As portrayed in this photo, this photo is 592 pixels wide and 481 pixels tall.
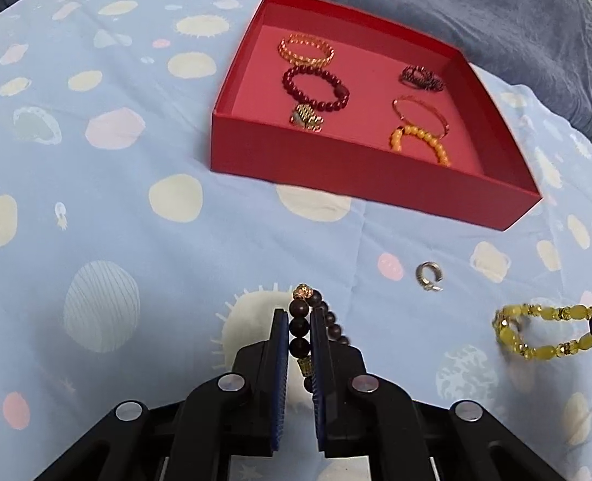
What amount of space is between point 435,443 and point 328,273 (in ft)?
0.43

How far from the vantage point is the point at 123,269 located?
16.2 cm

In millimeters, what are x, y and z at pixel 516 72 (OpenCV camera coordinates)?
(689, -518, 781)

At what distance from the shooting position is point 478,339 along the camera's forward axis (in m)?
0.19

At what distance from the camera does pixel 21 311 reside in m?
0.13

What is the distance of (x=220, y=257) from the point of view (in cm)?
17.9

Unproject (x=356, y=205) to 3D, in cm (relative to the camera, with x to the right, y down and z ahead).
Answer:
(4.0, -2.3, 21.9)

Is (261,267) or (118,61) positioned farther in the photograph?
(118,61)

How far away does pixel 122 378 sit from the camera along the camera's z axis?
13.5 centimetres

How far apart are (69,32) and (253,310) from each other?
37.2 centimetres

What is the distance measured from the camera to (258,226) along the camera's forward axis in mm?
195

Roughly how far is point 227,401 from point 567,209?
414 millimetres

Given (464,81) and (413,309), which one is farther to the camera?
(464,81)

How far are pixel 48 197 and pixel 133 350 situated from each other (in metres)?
0.11

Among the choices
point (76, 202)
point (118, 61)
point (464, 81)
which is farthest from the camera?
point (464, 81)

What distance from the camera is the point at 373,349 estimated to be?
17.3 cm

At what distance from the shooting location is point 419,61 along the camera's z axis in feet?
1.14

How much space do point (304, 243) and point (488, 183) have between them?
13.0cm

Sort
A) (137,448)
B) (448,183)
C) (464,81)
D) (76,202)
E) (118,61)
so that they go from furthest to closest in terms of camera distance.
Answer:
1. (464,81)
2. (118,61)
3. (448,183)
4. (76,202)
5. (137,448)

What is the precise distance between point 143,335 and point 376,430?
12.6cm

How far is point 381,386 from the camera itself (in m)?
0.08

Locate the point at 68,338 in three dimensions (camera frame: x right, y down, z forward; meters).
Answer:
(-0.115, 0.050, 0.136)

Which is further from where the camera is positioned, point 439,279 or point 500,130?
point 500,130
